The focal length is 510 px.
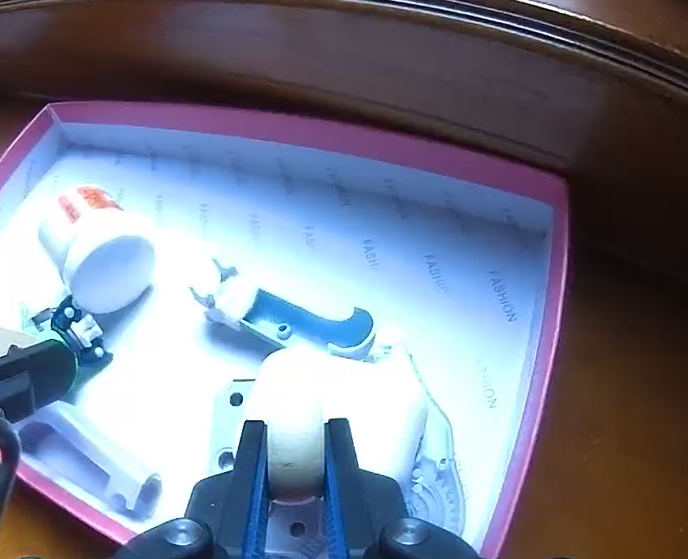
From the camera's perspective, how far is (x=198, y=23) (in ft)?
0.65

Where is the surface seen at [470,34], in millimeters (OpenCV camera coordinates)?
(43, -81, 150)

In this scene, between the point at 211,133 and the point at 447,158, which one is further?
the point at 211,133

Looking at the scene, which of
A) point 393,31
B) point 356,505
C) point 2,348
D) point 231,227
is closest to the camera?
point 356,505

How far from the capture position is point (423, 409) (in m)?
0.14

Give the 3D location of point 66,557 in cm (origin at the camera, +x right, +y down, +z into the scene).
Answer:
(-10.3, 10.5, 14.9)

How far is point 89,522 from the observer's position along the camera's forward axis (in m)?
0.13

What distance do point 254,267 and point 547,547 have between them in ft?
0.51

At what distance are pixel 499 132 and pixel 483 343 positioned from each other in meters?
0.08

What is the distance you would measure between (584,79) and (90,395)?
0.22 m

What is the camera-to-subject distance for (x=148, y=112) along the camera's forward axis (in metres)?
0.23

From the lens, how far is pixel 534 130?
17.0cm

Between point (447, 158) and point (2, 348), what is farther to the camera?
point (447, 158)

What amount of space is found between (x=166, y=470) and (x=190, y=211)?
11.9cm

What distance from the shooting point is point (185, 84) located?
0.776 feet

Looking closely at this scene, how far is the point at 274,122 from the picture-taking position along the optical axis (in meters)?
0.22

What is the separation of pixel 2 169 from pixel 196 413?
7.19 inches

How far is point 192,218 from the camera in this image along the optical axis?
22.5 cm

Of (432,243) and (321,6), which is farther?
(432,243)

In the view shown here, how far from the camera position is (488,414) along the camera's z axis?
165 mm

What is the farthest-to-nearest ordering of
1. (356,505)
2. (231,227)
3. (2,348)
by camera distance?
(231,227)
(2,348)
(356,505)

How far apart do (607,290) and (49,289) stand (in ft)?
0.82

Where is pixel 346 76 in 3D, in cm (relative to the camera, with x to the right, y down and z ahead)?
(0.2, -8.1, 19.1)
